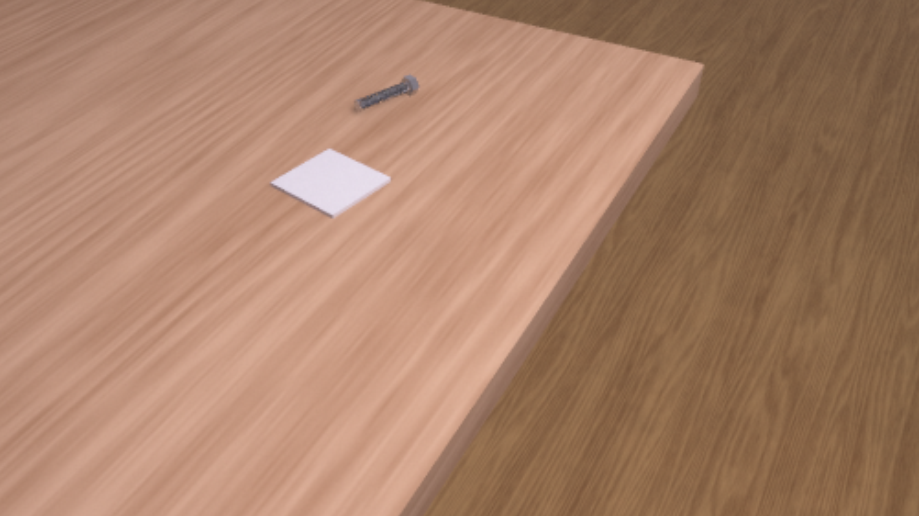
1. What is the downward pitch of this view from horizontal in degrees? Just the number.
38
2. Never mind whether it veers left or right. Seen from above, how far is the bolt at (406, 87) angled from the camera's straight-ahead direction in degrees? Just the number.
46
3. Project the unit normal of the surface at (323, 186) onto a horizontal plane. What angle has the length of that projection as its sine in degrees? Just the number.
0
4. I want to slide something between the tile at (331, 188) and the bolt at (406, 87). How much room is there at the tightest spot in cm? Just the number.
5.0
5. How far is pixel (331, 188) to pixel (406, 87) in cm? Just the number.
12.8
